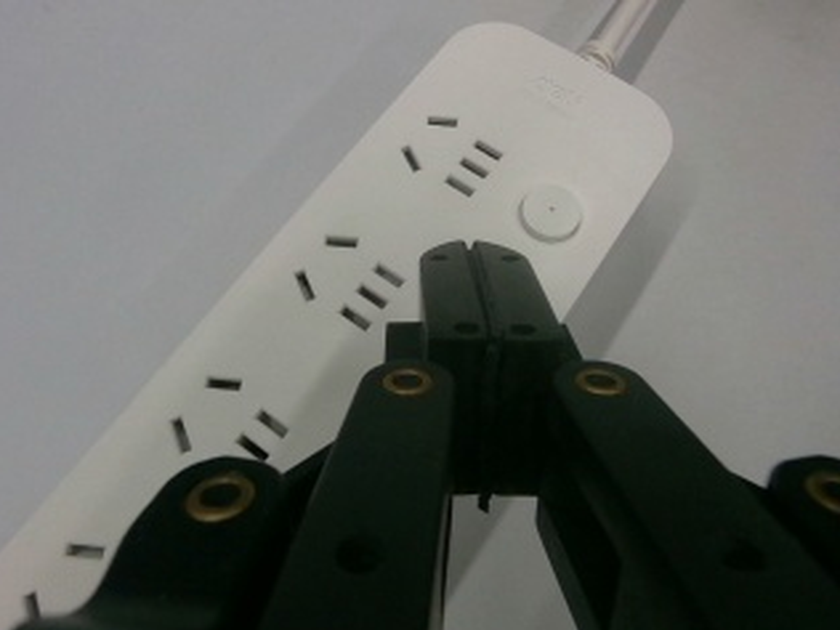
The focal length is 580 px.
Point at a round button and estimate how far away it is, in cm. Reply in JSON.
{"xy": [551, 211], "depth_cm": 14.0}
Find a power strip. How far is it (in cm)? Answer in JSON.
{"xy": [511, 152], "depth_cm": 14.7}
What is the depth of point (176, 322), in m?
0.164
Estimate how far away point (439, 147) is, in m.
0.147
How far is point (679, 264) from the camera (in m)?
0.171
